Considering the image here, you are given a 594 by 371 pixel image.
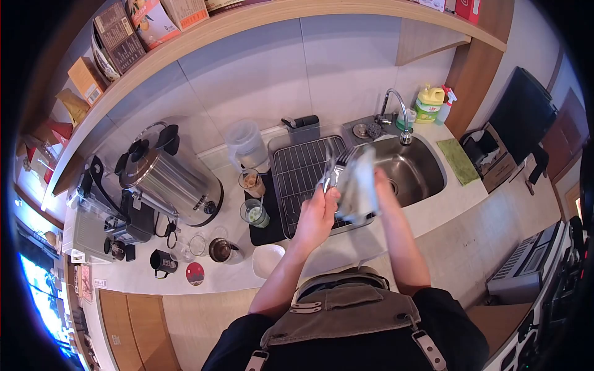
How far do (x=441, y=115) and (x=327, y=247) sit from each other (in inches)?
36.01

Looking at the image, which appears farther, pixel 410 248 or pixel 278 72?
pixel 278 72

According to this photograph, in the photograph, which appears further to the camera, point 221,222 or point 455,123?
point 455,123

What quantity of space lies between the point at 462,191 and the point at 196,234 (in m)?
1.214

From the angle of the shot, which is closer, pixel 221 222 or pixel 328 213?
pixel 328 213

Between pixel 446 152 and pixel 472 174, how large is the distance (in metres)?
0.194

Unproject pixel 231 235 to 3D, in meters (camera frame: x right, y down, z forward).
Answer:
(-0.289, 0.192, 0.692)

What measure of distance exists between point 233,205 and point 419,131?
3.154ft

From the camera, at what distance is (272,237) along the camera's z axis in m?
0.705

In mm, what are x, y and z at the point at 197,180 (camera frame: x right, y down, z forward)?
(-400, -26, 633)

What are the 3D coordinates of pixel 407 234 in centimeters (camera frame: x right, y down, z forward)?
(22.3, 10.3, 35.9)

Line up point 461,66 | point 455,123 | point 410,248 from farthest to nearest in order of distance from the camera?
1. point 455,123
2. point 461,66
3. point 410,248

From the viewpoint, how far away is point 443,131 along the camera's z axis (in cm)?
81.1

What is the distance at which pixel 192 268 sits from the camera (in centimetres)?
64.0

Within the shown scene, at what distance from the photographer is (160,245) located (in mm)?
675

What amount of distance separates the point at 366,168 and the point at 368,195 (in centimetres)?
5.4

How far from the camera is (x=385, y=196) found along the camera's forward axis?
0.350 m

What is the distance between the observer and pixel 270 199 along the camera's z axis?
734 millimetres

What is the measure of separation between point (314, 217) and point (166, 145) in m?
0.458

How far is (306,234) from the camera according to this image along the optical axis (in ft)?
1.166

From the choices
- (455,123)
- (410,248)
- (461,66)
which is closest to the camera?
(410,248)

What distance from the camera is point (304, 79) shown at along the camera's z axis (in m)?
0.621

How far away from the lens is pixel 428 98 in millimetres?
697
